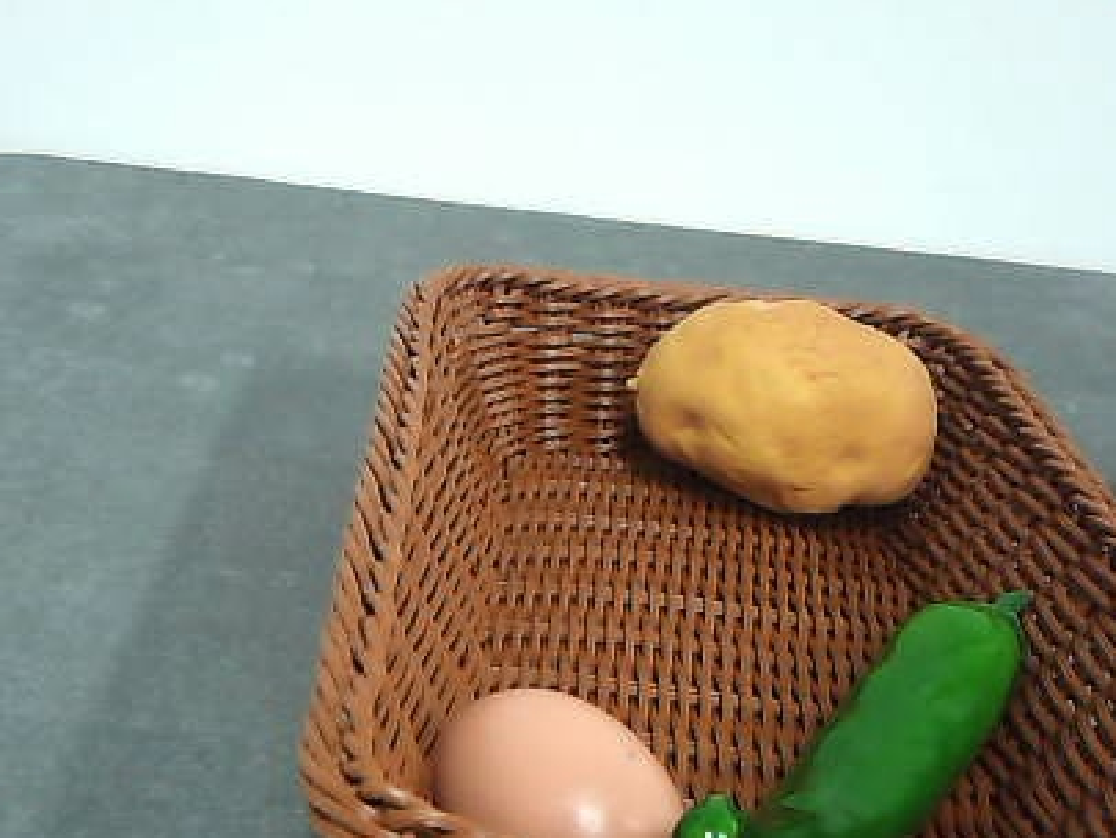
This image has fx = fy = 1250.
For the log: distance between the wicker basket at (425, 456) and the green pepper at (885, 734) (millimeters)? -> approximately 131 millimeters
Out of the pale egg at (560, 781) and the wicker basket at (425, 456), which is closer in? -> the pale egg
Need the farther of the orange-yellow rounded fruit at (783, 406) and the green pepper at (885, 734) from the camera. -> the orange-yellow rounded fruit
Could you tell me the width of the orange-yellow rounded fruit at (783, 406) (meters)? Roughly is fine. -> approximately 0.07 meters
